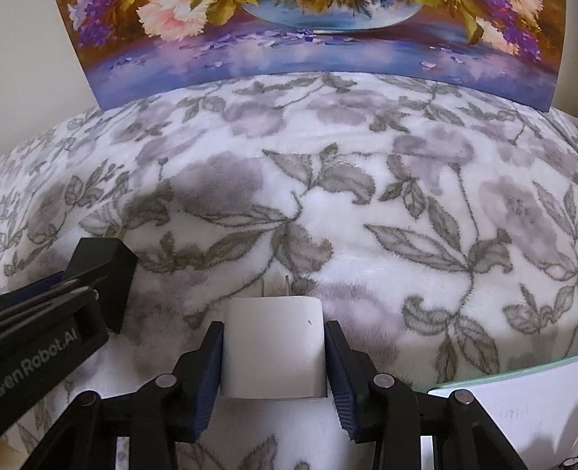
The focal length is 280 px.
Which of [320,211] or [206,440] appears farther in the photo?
[320,211]

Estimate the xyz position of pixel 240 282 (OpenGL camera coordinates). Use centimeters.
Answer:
(-2.5, -2.4, -14.0)

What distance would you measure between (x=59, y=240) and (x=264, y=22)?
0.863ft

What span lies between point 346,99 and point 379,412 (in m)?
0.225

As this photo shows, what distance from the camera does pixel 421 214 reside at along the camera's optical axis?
5.86 inches

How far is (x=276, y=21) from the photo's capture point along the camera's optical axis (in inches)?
8.25

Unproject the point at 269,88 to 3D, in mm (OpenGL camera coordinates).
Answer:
(-17, 139, -237)

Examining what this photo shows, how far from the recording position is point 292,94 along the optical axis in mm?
225

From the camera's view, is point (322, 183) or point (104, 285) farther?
point (322, 183)

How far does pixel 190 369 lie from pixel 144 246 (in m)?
0.108

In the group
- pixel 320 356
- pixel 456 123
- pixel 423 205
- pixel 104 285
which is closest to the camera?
pixel 320 356

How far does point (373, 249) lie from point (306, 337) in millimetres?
65

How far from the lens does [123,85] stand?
0.861 feet

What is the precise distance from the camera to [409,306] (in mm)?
123

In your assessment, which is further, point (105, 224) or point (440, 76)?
point (440, 76)

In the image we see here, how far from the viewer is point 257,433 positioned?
0.330 ft

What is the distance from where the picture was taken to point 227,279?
0.141m

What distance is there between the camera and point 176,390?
66 millimetres

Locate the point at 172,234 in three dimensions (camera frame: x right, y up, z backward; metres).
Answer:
(-0.071, 0.001, -0.160)

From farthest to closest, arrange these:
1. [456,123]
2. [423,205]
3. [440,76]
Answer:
[440,76] > [456,123] > [423,205]

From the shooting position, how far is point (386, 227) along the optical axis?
0.483ft

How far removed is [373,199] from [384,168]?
0.083 ft

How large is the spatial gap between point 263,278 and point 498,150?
0.683 feet
